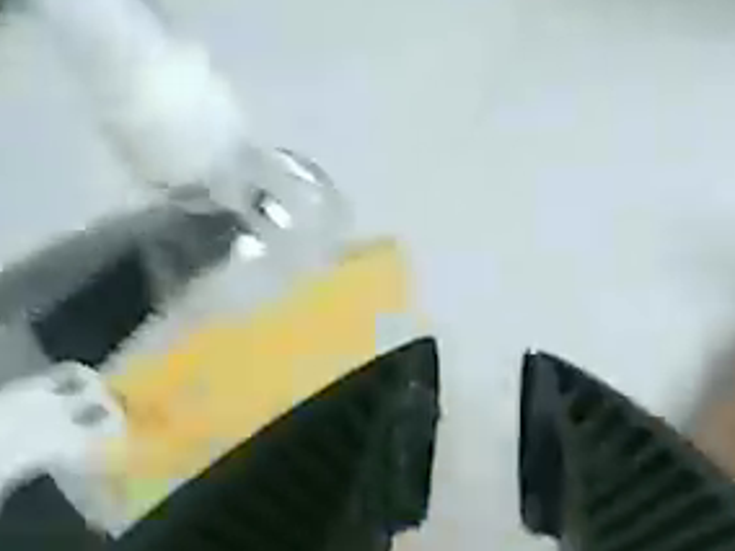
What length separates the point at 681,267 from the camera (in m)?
0.448

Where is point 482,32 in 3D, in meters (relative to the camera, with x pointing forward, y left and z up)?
(0.596, -0.059, 0.126)

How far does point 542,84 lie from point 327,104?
0.113 metres

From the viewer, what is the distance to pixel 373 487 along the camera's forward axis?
0.386 feet

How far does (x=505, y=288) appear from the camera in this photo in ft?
1.548

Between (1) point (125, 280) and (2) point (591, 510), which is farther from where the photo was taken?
(1) point (125, 280)

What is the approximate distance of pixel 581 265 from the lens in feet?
1.530

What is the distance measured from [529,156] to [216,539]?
0.431 m

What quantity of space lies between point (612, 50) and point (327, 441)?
0.468 m

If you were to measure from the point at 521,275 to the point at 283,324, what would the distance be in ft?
0.856

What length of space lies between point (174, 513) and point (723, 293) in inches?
14.10

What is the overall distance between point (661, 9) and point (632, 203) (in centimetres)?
13.7

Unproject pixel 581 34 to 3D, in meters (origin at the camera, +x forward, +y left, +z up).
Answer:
(0.568, -0.106, 0.120)

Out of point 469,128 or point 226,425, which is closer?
point 226,425

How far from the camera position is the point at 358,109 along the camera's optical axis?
58.5 cm

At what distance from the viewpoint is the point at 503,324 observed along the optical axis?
459 mm

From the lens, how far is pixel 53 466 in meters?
0.213

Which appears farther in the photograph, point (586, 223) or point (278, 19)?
point (278, 19)

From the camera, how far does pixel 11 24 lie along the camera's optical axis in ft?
2.509

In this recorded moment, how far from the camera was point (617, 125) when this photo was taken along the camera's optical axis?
0.515m

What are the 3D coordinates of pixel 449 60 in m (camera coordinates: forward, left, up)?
(0.589, -0.041, 0.110)

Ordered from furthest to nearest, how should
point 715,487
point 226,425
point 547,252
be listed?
1. point 547,252
2. point 226,425
3. point 715,487

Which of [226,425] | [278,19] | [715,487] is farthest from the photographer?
[278,19]
